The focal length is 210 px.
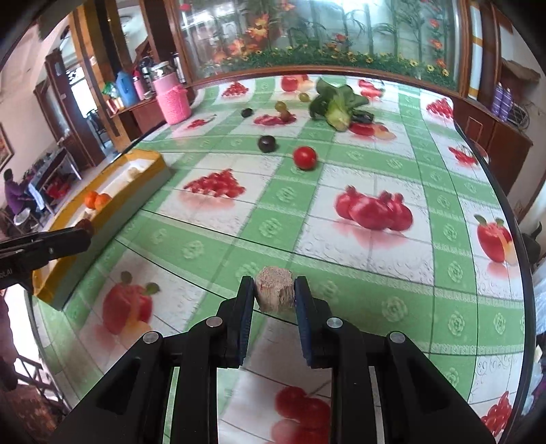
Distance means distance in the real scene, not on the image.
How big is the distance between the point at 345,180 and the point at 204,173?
0.632ft

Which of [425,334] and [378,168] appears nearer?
[425,334]

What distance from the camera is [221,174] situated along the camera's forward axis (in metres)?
0.276

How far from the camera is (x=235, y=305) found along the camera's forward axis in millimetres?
91

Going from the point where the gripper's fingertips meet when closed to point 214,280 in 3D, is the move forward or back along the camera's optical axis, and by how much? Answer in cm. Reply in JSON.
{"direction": "forward", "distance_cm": 4.8}

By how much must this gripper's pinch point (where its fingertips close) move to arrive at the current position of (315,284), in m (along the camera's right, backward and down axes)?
(0.034, -0.033, 0.009)

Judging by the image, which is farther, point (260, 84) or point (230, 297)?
point (260, 84)

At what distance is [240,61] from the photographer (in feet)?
3.331

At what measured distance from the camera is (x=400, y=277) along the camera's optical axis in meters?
0.151

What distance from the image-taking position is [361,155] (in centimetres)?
26.5

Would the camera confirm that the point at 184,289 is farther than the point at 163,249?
No

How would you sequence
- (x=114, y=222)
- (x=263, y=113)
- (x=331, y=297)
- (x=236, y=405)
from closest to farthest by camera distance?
(x=236, y=405)
(x=331, y=297)
(x=114, y=222)
(x=263, y=113)

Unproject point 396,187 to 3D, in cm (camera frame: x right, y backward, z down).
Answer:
(15.1, -21.7, -4.8)

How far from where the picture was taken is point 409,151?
0.863 ft

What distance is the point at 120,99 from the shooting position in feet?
4.131

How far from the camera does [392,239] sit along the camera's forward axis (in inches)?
6.94

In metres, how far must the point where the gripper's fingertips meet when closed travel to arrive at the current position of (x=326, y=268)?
0.061

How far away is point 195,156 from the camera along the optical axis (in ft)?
1.073

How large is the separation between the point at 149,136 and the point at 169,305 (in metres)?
0.509

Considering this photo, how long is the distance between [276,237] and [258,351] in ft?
0.342

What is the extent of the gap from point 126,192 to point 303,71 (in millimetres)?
1140

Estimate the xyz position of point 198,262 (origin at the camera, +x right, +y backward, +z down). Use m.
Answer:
(-0.070, -0.192, 0.033)

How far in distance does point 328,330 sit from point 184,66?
1.675 meters

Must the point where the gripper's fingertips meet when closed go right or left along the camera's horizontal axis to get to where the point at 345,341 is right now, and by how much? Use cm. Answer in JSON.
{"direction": "right", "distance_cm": 2.6}

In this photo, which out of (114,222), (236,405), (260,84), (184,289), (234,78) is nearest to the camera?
(236,405)

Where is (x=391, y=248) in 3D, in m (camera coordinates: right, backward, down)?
(0.111, -0.170, 0.019)

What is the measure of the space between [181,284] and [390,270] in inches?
7.43
